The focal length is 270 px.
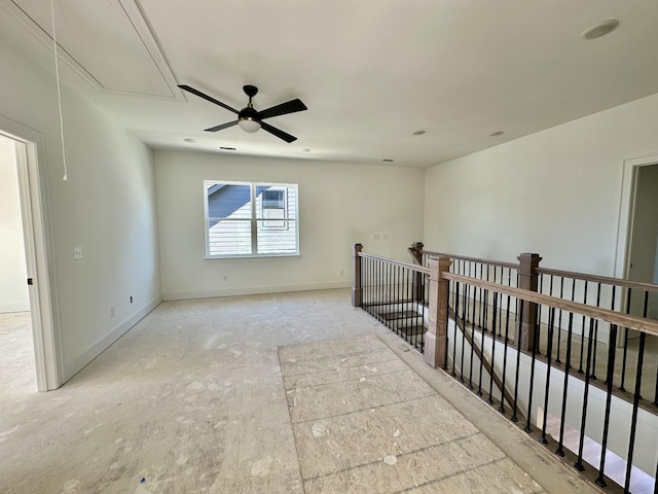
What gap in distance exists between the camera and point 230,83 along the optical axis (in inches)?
97.0

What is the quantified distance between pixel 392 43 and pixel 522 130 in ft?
9.18

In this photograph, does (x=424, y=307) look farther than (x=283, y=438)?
Yes

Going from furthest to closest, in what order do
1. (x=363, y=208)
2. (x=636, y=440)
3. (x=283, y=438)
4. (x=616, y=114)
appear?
(x=363, y=208)
(x=616, y=114)
(x=636, y=440)
(x=283, y=438)

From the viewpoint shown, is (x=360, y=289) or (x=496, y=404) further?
(x=360, y=289)

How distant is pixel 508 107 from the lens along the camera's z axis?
117 inches

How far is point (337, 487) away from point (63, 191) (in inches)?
125

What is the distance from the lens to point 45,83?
2.24m

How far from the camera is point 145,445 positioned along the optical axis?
1.69 metres

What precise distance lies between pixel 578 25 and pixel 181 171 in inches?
207

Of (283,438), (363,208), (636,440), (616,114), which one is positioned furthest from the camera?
(363,208)

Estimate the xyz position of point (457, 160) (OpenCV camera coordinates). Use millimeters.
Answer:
(2488, -1688, 5246)

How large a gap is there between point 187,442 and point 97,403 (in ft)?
3.20

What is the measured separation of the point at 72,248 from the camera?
100 inches

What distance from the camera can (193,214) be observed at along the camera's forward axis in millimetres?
4969

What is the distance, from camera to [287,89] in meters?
2.56

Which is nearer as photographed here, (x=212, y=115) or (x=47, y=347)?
(x=47, y=347)

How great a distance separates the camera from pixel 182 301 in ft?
16.1

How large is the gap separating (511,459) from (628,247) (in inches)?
115

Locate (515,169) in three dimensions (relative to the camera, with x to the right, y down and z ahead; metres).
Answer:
(2.84, -1.18, 4.11)

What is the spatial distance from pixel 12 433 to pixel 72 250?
1.45 metres

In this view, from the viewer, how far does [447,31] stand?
71.6 inches

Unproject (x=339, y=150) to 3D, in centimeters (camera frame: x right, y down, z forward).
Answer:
(19, -168, 471)
